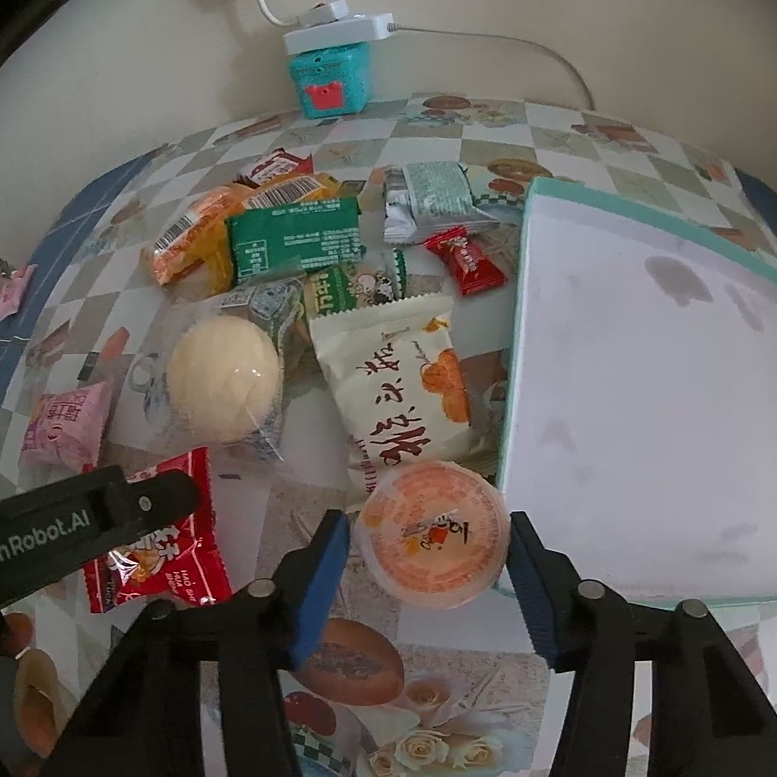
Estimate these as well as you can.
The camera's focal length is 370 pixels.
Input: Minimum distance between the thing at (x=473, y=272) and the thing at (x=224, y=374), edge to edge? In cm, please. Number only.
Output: 9.6
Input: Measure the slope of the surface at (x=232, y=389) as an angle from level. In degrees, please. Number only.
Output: 37
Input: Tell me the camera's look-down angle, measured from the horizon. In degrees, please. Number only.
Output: 63
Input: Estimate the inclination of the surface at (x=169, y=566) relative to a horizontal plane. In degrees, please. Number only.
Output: 23
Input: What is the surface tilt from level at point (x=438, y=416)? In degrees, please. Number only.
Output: 6
